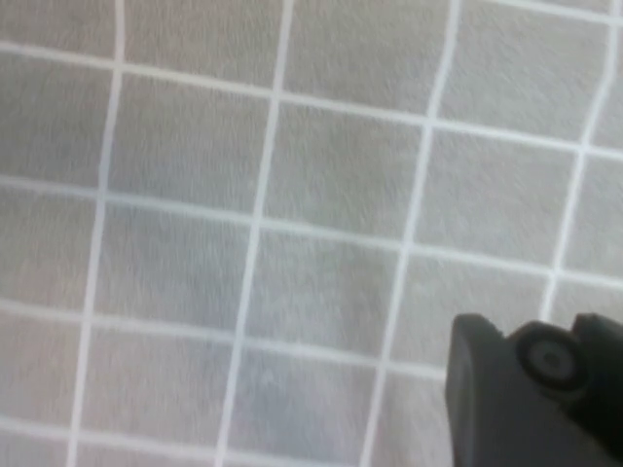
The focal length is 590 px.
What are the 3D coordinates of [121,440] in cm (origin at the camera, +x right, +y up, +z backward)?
(-6.3, -6.9, -20.4)

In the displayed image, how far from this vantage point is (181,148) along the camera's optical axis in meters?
0.19

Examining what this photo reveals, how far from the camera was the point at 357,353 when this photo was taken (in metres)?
0.20

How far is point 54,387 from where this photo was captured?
0.20 meters

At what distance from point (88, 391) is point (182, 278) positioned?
51 millimetres

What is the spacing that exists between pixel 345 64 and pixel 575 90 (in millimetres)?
73

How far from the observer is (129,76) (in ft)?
0.61

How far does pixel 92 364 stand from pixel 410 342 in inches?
4.21

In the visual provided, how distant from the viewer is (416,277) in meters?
0.19

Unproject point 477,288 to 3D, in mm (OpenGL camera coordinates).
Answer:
(57, -16, -195)

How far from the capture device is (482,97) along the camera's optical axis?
0.19 m

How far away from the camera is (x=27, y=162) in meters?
0.19

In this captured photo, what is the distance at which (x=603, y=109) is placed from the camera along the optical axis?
0.19 metres

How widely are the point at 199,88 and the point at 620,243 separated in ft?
0.47

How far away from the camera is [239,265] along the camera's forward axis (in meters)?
0.19

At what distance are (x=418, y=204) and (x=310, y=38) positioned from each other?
2.47 inches

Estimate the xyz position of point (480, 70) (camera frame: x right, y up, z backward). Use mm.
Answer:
(55, 53, -185)
